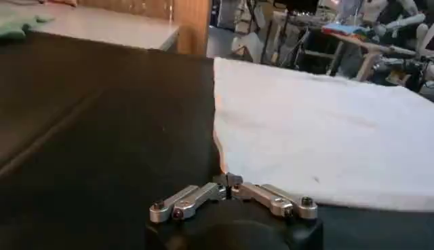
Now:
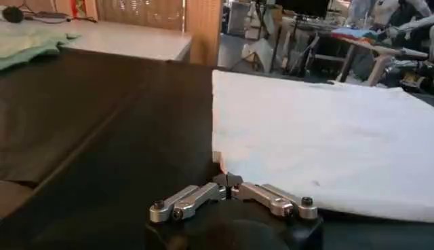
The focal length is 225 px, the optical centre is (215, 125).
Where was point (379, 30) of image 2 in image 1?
[368, 27]
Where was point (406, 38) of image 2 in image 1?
[393, 36]
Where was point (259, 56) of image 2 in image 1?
[249, 50]
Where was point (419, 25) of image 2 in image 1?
[406, 23]
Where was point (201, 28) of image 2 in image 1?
[190, 18]
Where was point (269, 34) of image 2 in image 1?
[259, 28]
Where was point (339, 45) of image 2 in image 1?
[328, 41]
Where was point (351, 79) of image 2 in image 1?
[340, 76]
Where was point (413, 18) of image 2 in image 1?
[401, 17]
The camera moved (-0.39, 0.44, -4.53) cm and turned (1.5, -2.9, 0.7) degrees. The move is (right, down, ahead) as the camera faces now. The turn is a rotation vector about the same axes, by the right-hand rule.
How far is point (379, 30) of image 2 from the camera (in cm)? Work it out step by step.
Same point in image 1: (368, 27)
Lens distortion: small
With the camera's turn undone = (368, 27) rotated by (-1.5, 2.9, -0.7) degrees = (382, 29)
Disparity in x = 382 - 379 = 3 px, too small to triangulate
Depth by eye ≈ 264.8 cm
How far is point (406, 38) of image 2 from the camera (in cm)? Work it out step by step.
Same point in image 1: (393, 36)
Lens distortion: small
With the camera's turn undone = (393, 36) rotated by (-1.5, 2.9, -0.7) degrees = (409, 37)
Disparity in x = 409 - 406 = 3 px, too small to triangulate
Depth by eye ≈ 252.9 cm
